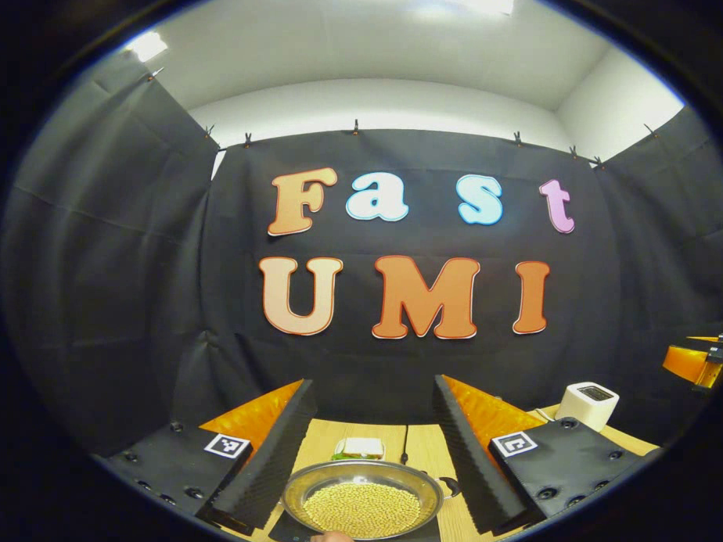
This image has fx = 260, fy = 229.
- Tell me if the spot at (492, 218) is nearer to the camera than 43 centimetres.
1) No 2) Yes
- 1
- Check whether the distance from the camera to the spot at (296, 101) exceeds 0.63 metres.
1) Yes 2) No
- 1
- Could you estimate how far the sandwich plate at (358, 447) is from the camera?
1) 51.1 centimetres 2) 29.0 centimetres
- 1
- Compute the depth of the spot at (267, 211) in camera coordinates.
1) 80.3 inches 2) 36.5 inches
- 2
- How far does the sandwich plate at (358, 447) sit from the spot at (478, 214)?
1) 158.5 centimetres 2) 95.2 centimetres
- 2
